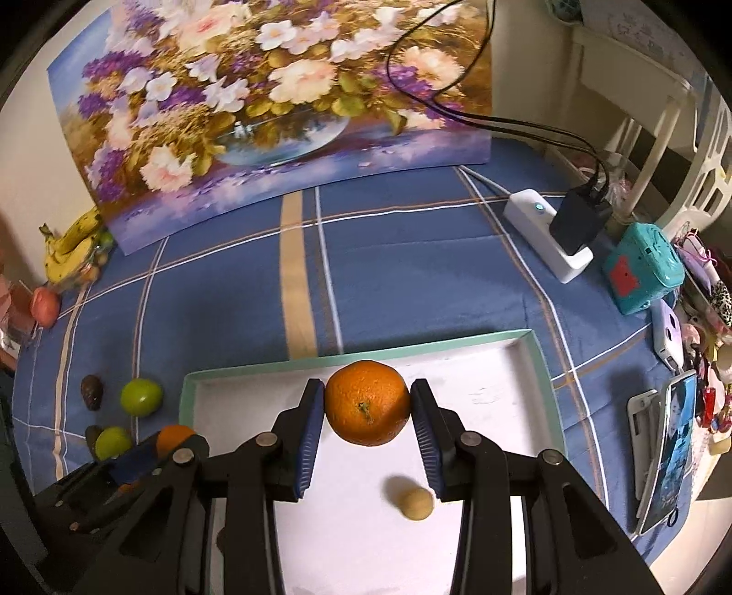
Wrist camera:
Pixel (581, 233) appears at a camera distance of 0.20 m.
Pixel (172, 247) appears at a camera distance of 0.32 m.
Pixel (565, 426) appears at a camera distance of 0.18 m.
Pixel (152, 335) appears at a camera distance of 0.25 m.
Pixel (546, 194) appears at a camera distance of 0.31 m.
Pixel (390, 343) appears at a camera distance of 0.23 m.
